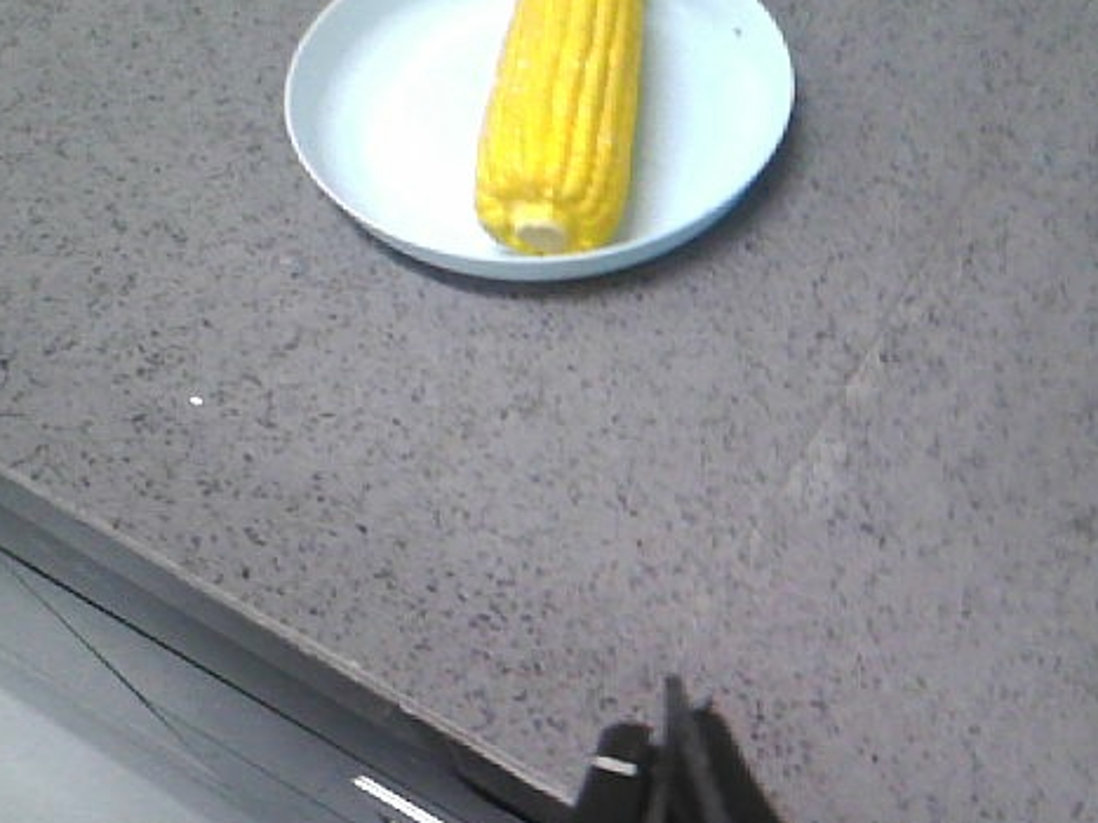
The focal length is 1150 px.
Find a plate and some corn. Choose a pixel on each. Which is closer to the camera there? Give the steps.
Plate: pixel (391, 67), depth: about 45.1 cm
Corn: pixel (565, 102), depth: about 37.5 cm
Compare the depths: 37.5 < 45.1
Answer: corn
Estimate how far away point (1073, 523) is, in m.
0.35
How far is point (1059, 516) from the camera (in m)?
0.35
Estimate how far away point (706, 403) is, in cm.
37.1
